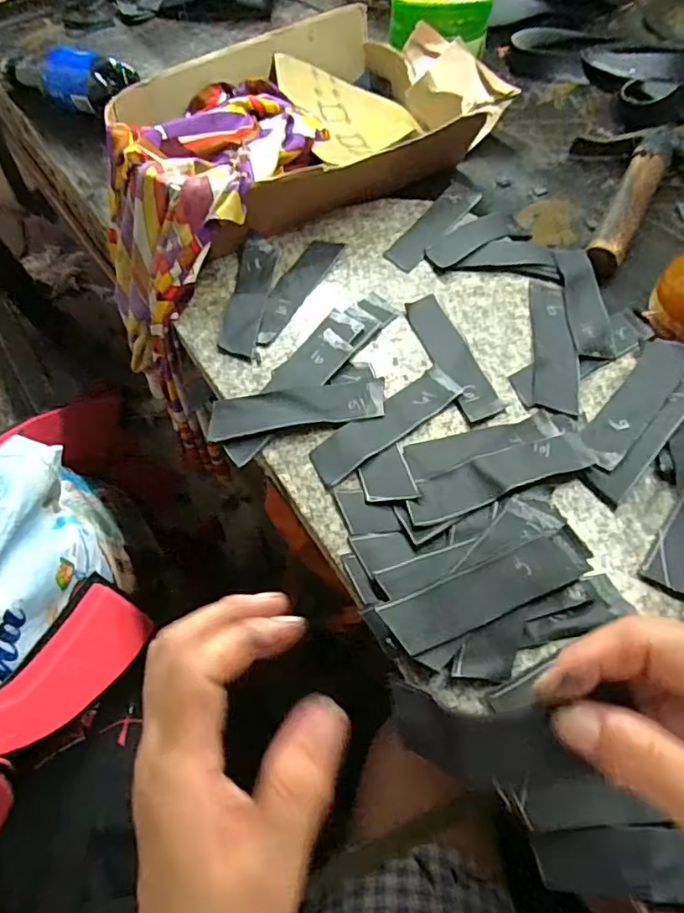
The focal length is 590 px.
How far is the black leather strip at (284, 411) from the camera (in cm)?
39.7
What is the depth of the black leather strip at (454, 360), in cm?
42.1
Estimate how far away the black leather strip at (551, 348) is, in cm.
42.2
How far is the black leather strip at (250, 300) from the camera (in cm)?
46.1
